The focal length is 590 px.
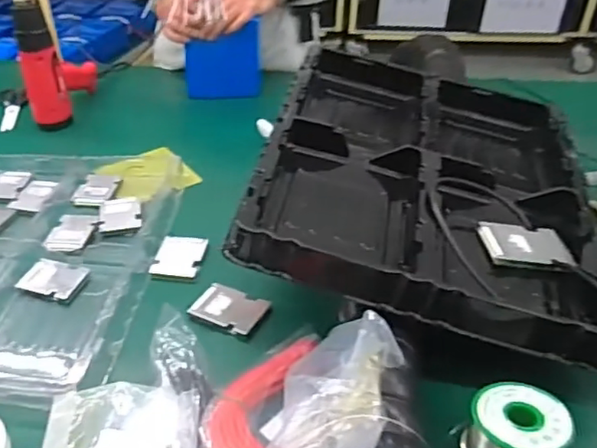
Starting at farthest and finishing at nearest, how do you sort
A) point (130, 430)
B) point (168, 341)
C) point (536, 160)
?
1. point (536, 160)
2. point (168, 341)
3. point (130, 430)

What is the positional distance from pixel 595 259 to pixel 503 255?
84mm

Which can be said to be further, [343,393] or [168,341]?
[168,341]

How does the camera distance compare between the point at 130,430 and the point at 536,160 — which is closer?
the point at 130,430

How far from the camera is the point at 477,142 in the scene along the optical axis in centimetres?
83.5

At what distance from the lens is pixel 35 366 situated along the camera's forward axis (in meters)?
0.609

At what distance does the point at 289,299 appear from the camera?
682 millimetres

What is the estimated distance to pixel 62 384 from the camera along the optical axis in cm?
53.5

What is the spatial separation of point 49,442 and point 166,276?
272 millimetres

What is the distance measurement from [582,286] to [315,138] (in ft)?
1.017

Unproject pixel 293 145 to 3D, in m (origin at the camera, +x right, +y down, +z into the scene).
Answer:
(-0.013, -0.087, 0.716)

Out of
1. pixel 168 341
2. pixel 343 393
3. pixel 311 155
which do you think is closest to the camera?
pixel 343 393

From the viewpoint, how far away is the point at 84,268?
0.719 meters

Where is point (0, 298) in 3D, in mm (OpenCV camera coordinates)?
(-369, 91, 664)

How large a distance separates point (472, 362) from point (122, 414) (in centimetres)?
34.6

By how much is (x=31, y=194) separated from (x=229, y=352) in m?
0.454

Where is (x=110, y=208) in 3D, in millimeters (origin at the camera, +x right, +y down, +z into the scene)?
(-279, -22, 837)

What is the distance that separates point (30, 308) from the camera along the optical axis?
664 mm

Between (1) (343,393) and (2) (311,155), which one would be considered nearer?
(1) (343,393)

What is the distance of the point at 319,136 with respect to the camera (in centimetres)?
72.5

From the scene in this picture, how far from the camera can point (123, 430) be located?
48.8cm

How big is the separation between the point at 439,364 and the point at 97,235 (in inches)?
18.35

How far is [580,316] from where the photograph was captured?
60.1cm
